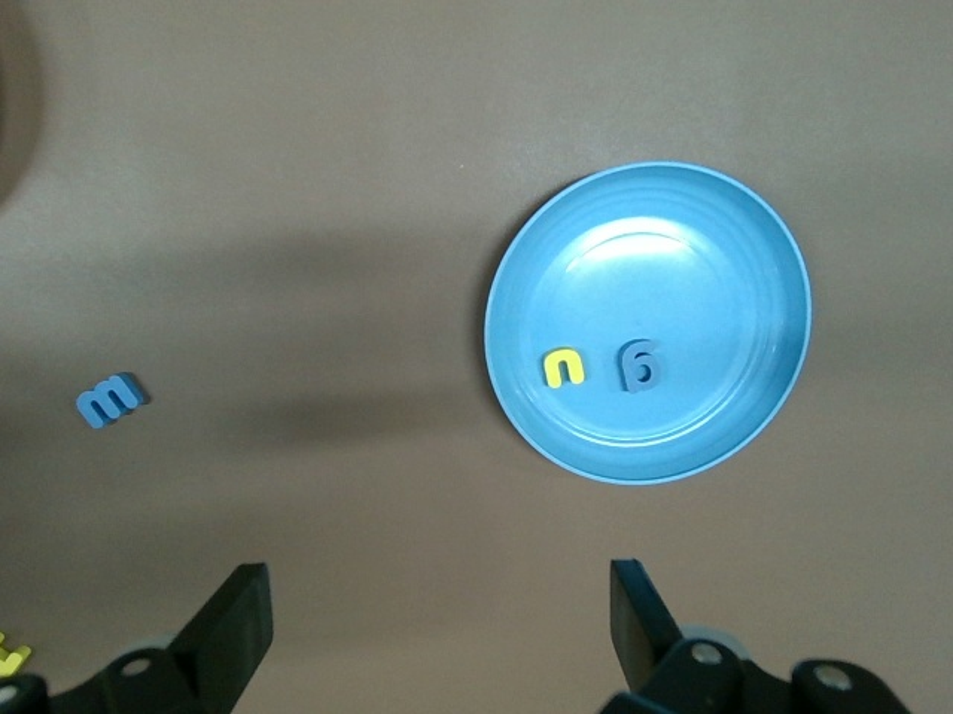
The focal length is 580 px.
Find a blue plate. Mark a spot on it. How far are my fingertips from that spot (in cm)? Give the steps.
Where the fingertips would meet: at (441, 569), depth ≈ 16.4 cm
Blue plate: at (745, 253), depth ≈ 35.0 cm
Forward = object depth - fingertip depth = 35.0 - 16.4 = 18.6 cm
Right of the fingertips ≈ 17.3 cm
Down from the fingertips ≈ -12.4 cm
Total distance = sqrt(forward^2 + right^2 + down^2) = sqrt(18.6^2 + 17.3^2 + (-12.4)^2) = 28.3 cm
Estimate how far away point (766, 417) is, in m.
0.359
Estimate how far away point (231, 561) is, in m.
0.401
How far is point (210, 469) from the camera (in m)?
0.384
